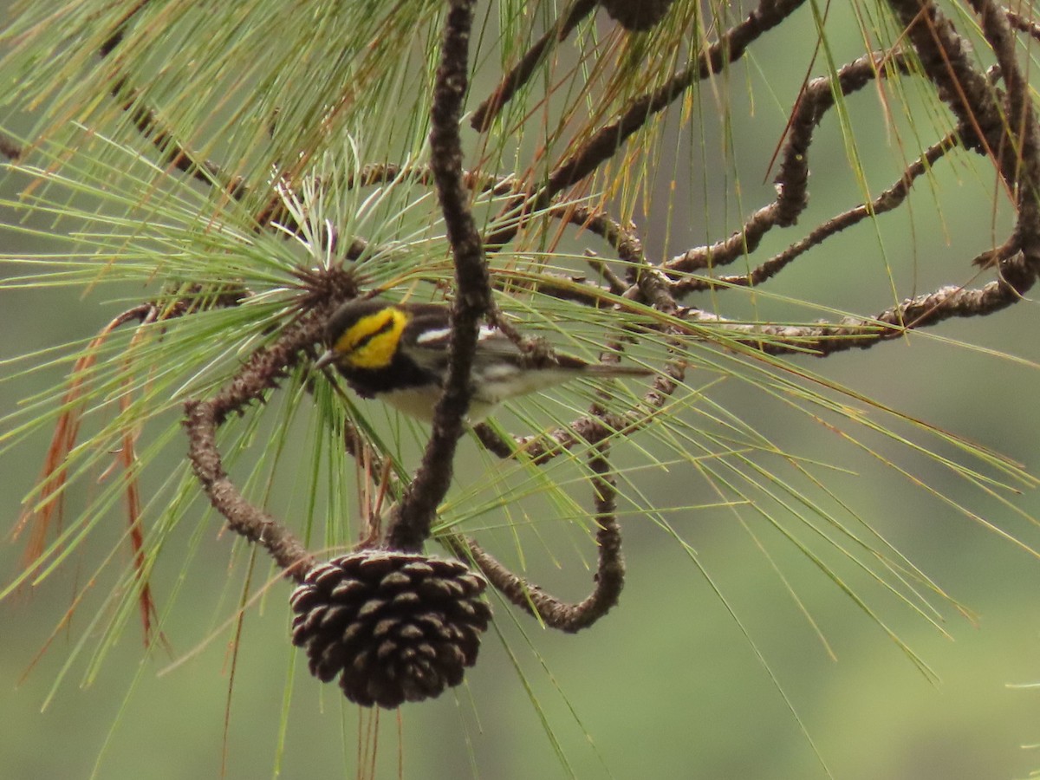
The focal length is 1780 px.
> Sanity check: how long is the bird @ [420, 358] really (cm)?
12.9cm
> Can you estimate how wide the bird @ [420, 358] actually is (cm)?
4.7cm
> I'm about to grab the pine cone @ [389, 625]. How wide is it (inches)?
2.3in
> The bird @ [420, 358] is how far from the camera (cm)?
72.7cm
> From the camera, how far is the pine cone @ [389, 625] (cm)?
53.4cm
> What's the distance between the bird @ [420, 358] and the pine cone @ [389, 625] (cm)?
21.0cm
